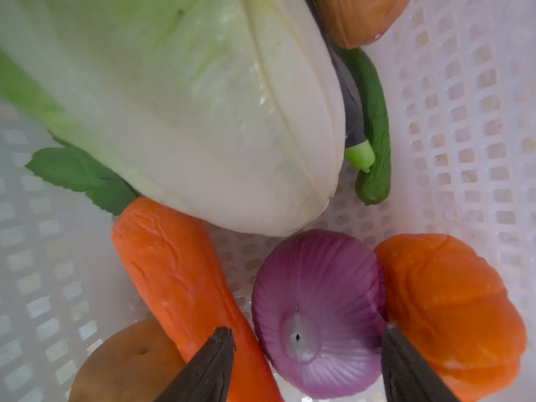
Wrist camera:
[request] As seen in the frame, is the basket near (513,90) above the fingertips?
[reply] yes
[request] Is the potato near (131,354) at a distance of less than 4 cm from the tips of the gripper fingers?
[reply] no
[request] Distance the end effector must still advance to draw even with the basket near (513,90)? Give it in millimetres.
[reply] 72 mm
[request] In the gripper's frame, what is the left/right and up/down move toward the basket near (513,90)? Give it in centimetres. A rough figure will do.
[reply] right: 11 cm and up: 8 cm
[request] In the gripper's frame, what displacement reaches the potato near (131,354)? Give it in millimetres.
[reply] left: 82 mm, down: 25 mm and forward: 13 mm
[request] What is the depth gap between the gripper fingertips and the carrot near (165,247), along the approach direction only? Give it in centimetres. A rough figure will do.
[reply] 3 cm
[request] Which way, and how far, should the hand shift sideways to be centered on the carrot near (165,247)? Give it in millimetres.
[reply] left: 62 mm
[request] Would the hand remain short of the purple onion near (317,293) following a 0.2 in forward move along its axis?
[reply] yes
